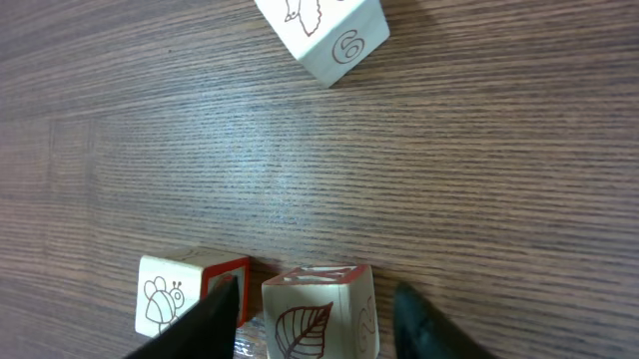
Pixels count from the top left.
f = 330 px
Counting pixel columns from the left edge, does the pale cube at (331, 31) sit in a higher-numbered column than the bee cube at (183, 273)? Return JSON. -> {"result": "yes"}
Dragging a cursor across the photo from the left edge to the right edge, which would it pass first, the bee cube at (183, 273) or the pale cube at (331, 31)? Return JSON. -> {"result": "the bee cube"}
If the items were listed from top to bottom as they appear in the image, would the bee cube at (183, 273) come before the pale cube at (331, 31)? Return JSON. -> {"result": "no"}
